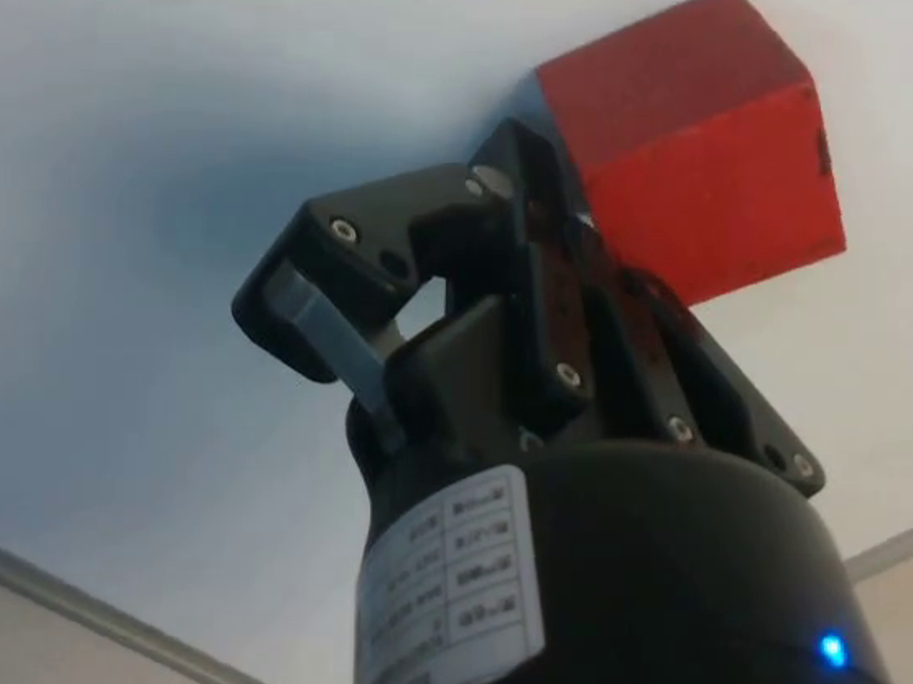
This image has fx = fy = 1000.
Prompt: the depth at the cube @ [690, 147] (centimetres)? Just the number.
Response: 20.1

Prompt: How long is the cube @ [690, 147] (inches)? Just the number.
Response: 2.7

